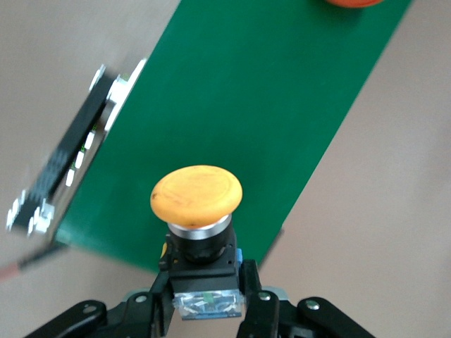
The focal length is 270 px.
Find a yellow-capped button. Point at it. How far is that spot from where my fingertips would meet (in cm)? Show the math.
Where the fingertips would meet: at (210, 275), depth ~ 16.4 cm
Yellow-capped button: at (194, 195), depth ~ 11.3 cm
Ahead = object depth - fingertip depth = 11.3 - 16.4 = -5.1 cm
Right of the fingertips ~ -0.3 cm
Down from the fingertips ~ -5.3 cm
Distance = sqrt(ahead**2 + right**2 + down**2) = sqrt((-5.1)**2 + (-0.3)**2 + (-5.3)**2) = 7.4 cm
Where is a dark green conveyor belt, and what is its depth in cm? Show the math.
Location: (246, 89)
Edge pixels: (143, 70), (315, 166)
Span in the image = sqrt((315 - 143)**2 + (166 - 70)**2) = 197 px
Actual span ~ 14.4 cm
Distance from the camera = focal length * actual span / span in the image = 270 * 14.4 / 197 = 19.7 cm
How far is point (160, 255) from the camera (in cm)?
20.4
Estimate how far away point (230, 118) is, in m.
0.194
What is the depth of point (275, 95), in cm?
19.9
